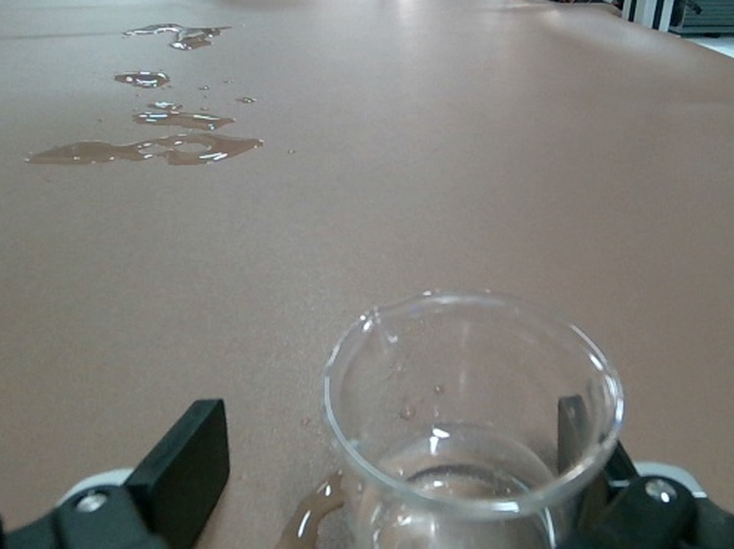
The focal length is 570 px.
> vertical offset, wrist-cam image, gripper line to the cup near [471, 424]
(Unit: inches) Answer in JSON. Positive means up.
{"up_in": -0.4}
> If the hand keeps moving straight where it points, how far until the fingertips are level with the cup near [471, 424]? (Unit: inches) Answer in JSON.
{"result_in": 0.2}
> With respect to the gripper, is the cup near [471, 424] located on the left or on the right? Answer in JSON.
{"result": "right"}
